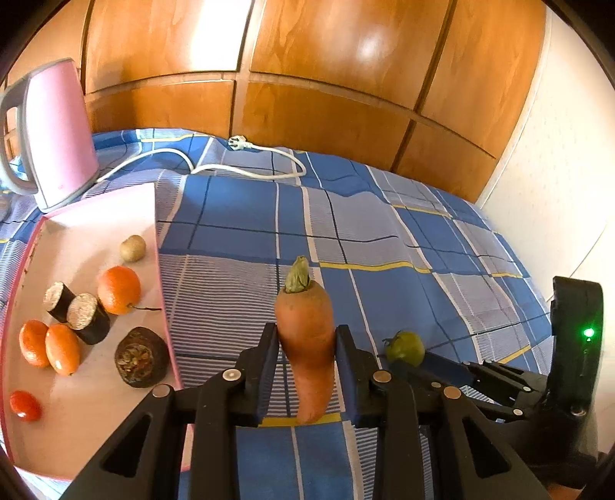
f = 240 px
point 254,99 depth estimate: 37 centimeters
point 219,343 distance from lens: 17 centimeters
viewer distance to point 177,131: 37 centimeters
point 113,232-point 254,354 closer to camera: point 254,354
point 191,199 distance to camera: 28 centimeters
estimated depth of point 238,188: 30 centimeters
